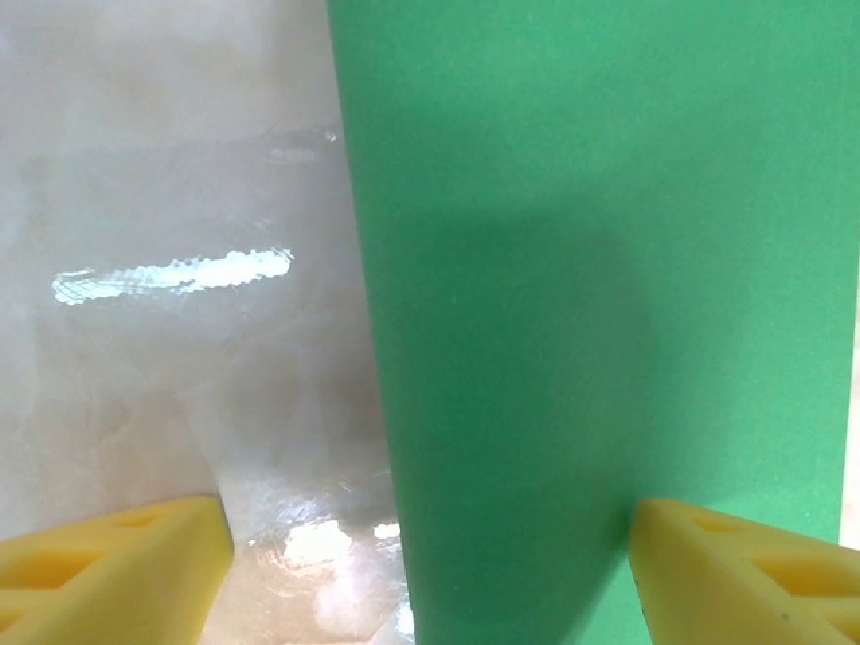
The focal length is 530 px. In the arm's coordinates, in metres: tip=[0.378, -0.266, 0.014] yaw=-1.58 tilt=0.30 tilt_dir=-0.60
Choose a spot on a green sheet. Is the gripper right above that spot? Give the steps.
Green sheet: at (608, 191)
Going straight down, the gripper lands at: (425, 520)
Gap right in the picture ≈ 0.027 m
Gap up in the picture ≈ 0.057 m
Picture right, in the arm's axes = (cos(yaw), sin(yaw)) = (cos(-1.58), sin(-1.58)) = (-0.009, -1.000)
Picture up, in the arm's axes = (-sin(yaw), cos(yaw)) = (1.000, -0.009)
Move = gap right × picture right + gap up × picture up = 0.027 × (-0.009, -1.000) + 0.057 × (1.000, -0.009) = (0.057, -0.028) m
New position = tip + move = (0.378, -0.266) + (0.057, -0.028) = (0.435, -0.294) m
Distance to move = √(0.057² + (-0.028)²) = 0.064 m
Lined up (within 0.02 m)? 0.064 ≥ 0.02, so no
